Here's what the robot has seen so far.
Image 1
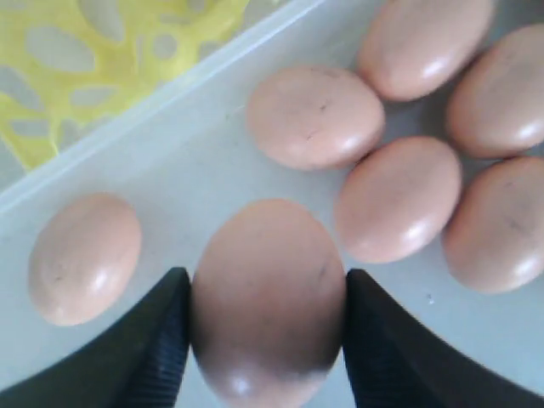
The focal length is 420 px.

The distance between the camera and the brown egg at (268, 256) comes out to 11 cm.
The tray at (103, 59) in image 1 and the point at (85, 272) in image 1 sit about 10 cm from each other.
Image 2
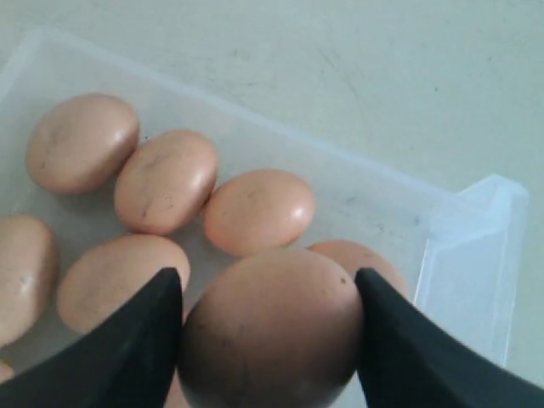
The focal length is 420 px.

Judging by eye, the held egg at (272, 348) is 9 cm from the camera.
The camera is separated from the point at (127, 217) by 20 cm.
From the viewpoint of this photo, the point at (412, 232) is 26 cm away.
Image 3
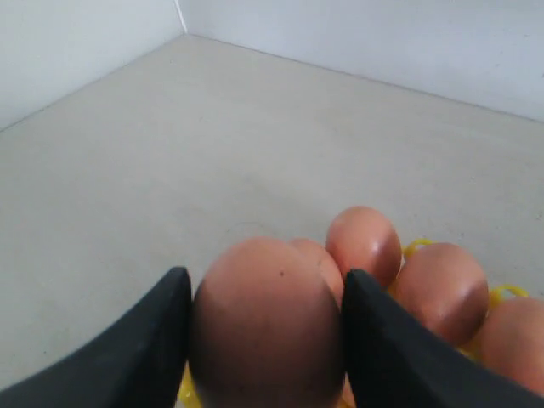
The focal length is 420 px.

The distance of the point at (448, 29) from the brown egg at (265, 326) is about 37 cm.
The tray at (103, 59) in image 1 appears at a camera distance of 20 cm.
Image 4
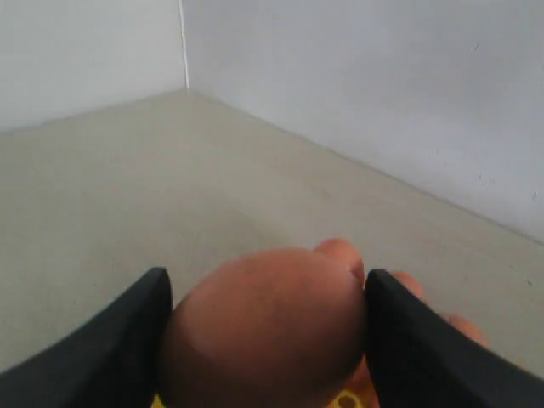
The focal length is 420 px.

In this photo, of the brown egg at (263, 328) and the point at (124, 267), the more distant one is the point at (124, 267).
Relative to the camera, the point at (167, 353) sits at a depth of 9 cm.
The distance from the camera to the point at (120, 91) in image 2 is 25 cm.
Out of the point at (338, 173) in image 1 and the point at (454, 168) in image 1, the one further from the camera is the point at (338, 173) in image 1.
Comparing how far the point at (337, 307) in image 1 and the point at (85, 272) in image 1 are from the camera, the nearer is the point at (337, 307) in image 1.
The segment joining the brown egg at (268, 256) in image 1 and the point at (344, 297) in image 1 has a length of 2 cm.
